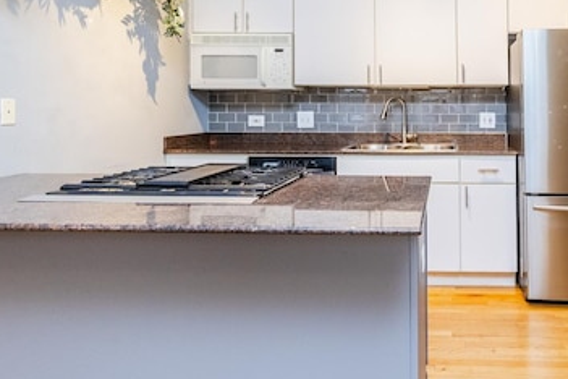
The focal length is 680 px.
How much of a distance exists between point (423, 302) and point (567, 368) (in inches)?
43.6

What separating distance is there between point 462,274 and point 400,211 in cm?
299

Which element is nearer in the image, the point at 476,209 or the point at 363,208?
the point at 363,208

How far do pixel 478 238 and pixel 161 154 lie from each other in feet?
6.70

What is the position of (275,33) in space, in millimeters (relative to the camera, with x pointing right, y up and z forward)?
(-56, 1051, 4505)

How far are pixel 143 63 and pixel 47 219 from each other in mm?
2456

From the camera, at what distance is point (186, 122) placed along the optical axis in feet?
14.8

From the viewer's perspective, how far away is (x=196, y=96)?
4739 millimetres

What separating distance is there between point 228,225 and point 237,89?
3.38 metres

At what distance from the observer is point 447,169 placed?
434 centimetres

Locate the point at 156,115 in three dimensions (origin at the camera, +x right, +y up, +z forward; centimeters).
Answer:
(-77, 44, 401)

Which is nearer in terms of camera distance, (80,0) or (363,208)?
(363,208)

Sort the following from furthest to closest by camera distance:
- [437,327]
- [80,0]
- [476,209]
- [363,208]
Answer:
1. [476,209]
2. [437,327]
3. [80,0]
4. [363,208]

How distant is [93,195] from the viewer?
1.85 meters

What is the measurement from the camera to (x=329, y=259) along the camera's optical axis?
1648 millimetres

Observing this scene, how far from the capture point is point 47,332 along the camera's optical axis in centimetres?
171

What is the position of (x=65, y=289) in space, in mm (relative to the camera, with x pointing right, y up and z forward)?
(-548, -248, 1696)

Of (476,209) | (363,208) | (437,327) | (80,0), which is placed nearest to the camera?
(363,208)

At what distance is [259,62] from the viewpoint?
448 cm

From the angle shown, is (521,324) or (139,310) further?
(521,324)

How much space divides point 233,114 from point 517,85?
1.94m

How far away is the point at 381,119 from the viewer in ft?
16.0

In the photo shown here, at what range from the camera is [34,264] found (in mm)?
1691
